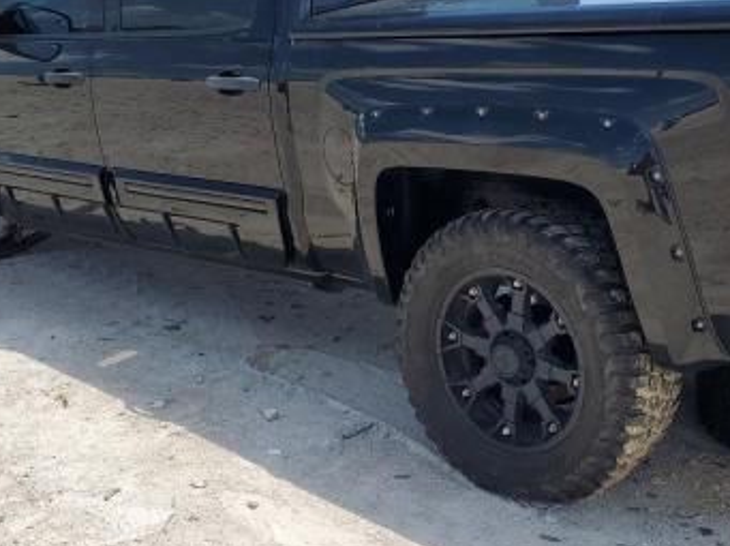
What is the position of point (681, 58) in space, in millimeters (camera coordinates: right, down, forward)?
(746, -504, 2549)

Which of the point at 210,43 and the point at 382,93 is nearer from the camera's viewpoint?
the point at 382,93

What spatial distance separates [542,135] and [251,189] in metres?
1.39

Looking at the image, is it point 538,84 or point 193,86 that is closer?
point 538,84

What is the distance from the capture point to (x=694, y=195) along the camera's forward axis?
260 cm

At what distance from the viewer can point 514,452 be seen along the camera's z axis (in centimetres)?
326

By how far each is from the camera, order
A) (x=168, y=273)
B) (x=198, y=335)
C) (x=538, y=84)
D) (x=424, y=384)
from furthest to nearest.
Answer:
(x=168, y=273) > (x=198, y=335) > (x=424, y=384) > (x=538, y=84)

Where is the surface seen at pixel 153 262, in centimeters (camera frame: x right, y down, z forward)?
(-108, -6, 589)

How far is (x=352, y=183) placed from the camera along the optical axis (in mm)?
3515

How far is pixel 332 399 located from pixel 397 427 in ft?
1.15

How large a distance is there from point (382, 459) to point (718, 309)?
1374mm

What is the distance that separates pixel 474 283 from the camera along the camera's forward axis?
3238 mm

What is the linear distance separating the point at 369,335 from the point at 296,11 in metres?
1.62

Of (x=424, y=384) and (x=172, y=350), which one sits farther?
(x=172, y=350)

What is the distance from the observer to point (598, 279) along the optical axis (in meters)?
2.91

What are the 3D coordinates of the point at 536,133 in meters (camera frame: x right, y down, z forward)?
(0.44, -0.36, 2.86)

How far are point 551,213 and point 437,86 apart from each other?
48 cm

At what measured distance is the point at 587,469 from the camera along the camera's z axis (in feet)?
10.1

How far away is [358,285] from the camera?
391 cm

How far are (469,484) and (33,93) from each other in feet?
8.69

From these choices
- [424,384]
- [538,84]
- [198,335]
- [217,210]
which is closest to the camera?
[538,84]

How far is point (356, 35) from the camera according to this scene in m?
3.35

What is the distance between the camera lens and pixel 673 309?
2767 millimetres
